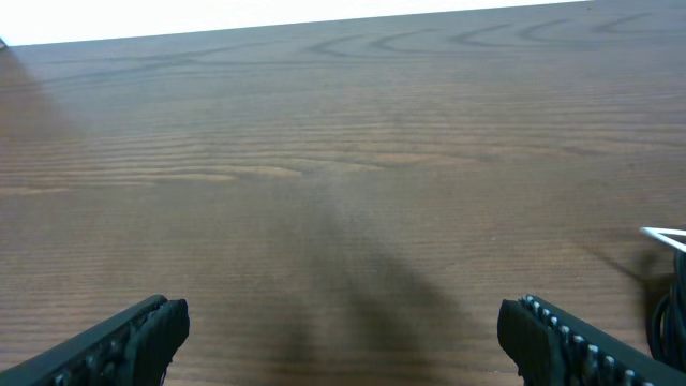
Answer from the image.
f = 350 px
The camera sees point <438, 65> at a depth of 43 cm.
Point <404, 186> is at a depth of 30 cm.
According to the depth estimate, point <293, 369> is 20 cm from the camera.
